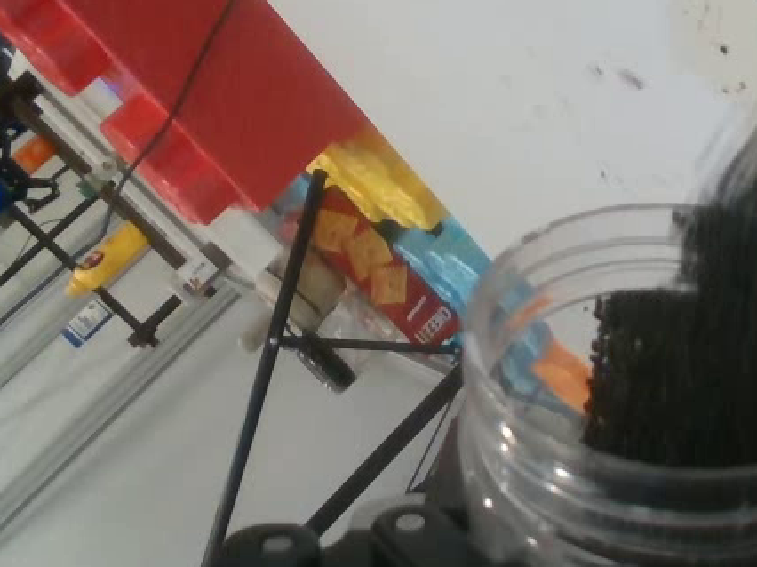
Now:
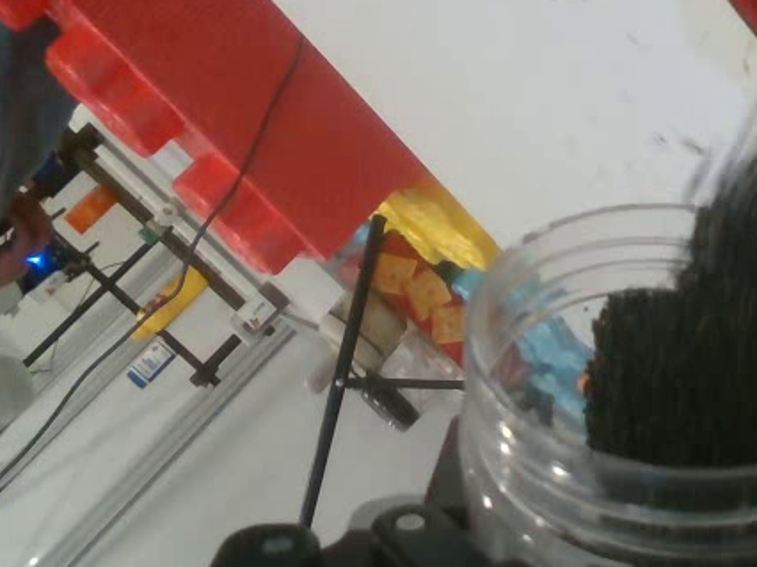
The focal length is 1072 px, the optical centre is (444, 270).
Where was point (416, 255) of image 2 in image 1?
[357, 212]
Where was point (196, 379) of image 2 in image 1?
[134, 339]
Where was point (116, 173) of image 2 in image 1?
[56, 125]
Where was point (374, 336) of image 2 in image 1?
[311, 295]
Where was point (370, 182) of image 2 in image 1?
[307, 131]
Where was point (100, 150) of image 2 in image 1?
[39, 100]
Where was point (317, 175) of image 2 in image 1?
[252, 121]
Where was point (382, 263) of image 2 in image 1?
[322, 220]
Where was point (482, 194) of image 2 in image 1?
[418, 139]
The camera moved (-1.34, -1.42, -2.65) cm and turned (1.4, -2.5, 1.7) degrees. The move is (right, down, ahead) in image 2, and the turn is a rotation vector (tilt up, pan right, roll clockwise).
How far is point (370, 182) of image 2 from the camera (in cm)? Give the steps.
In image 1: (307, 131)
Lens distortion: small
Corrected for the turn = (307, 131) rotated by (-1.4, 2.5, -1.7) degrees = (351, 162)
Parallax in y = 162 - 182 = -20 px
Pixels from centre = 162 - 270 = -108 px
Depth = (focal length × move down - pixels from centre × move ahead) / parallax = (1072 × (-1.42) - (-108) × (-2.65)) / (-20) = (-1522.24 - 286.2) / (-20) = -1808.44 / (-20) = 90.4 cm
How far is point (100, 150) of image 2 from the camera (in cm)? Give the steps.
In image 1: (39, 100)
Lens distortion: small
Corrected for the turn = (39, 100) rotated by (-1.4, 2.5, -1.7) degrees = (89, 140)
Parallax in x = 89 - 100 = -11 px
Pixels from centre = 89 - 444 = -355 px
Depth = (focal length × move right - pixels from centre × move ahead) / parallax = (1072 × (-1.34) - (-355) × (-2.65)) / (-11) = (-1436.48 - 940.75) / (-11) = -2377.23 / (-11) = 216.1 cm
